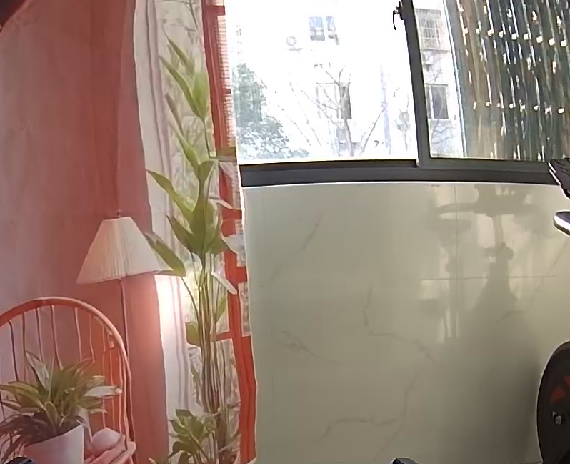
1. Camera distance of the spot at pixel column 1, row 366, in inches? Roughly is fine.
The spot at pixel column 1, row 366 sits about 30 inches away.
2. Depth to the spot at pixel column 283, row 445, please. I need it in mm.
Roughly 1614 millimeters.
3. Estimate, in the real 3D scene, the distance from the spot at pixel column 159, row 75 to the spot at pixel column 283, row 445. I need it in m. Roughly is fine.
I'd say 1.17 meters.
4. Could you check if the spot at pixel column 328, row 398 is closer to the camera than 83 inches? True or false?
true
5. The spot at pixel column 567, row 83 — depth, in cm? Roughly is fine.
That's 183 centimeters.
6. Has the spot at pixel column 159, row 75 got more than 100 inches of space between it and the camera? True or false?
false
